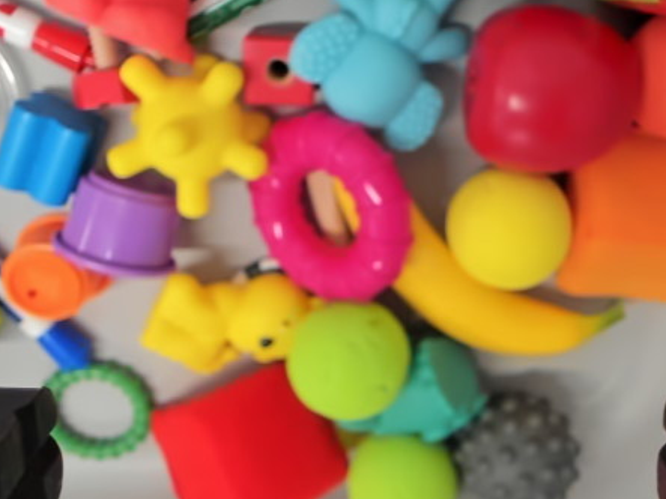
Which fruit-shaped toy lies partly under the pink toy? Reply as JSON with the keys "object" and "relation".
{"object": "yellow banana", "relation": "partly under the pink toy"}

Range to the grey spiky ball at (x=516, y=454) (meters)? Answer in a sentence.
The range from the camera to the grey spiky ball at (x=516, y=454) is 0.397 meters.

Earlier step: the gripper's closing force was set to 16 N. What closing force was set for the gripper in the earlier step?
The gripper's closing force was set to 16 N.

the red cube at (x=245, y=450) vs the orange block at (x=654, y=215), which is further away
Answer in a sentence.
In terms of distance to the camera, between the red cube at (x=245, y=450) and the orange block at (x=654, y=215) the larger belongs to the red cube.

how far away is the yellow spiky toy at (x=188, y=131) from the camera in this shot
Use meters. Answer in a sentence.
The camera depth at the yellow spiky toy at (x=188, y=131) is 0.341 meters.

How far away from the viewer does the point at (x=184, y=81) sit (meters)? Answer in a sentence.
The camera is separated from the point at (x=184, y=81) by 0.346 meters.

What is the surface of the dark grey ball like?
Covered in small bumps

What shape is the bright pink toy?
The bright pink toy is ring-shaped, with a hole in the middle.

